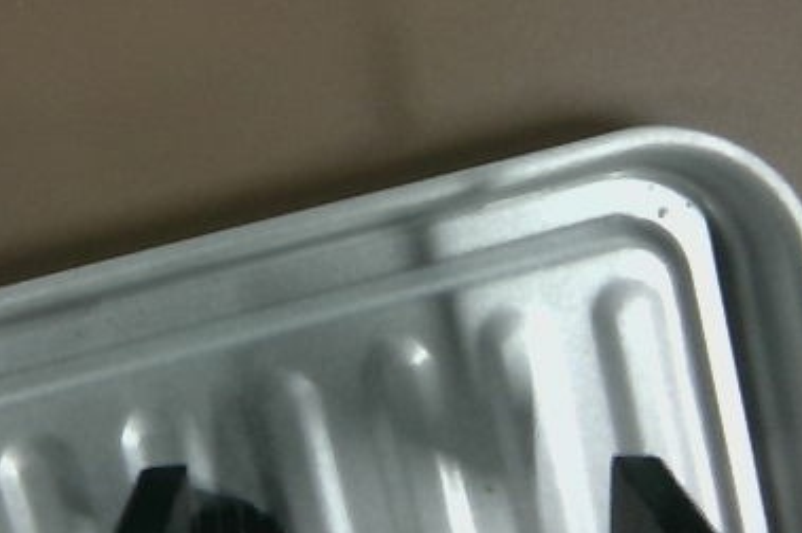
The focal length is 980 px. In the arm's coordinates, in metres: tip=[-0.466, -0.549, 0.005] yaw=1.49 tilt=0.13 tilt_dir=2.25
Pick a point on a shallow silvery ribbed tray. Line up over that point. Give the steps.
Shallow silvery ribbed tray: at (278, 246)
Going straight down, the gripper lands at: (393, 492)
Gap right in the picture: about -0.019 m
Gap up in the picture: about 0.043 m
Picture right, in the arm's axes = (cos(yaw), sin(yaw)) = (cos(1.49), sin(1.49)) = (0.081, 0.997)
Picture up, in the arm's axes = (-sin(yaw), cos(yaw)) = (-0.997, 0.081)
Move = gap right * picture right + gap up * picture up = -0.019 * (0.081, 0.997) + 0.043 * (-0.997, 0.081) = (-0.044, -0.015) m
Goal = tip + move = (-0.466, -0.549) + (-0.044, -0.015) = (-0.510, -0.564) m
Length of the move = sqrt((-0.044)^2 + (-0.015)^2) = 0.046 m
Lined up already (within 0.02 m)? 0.046 >= 0.02, so no
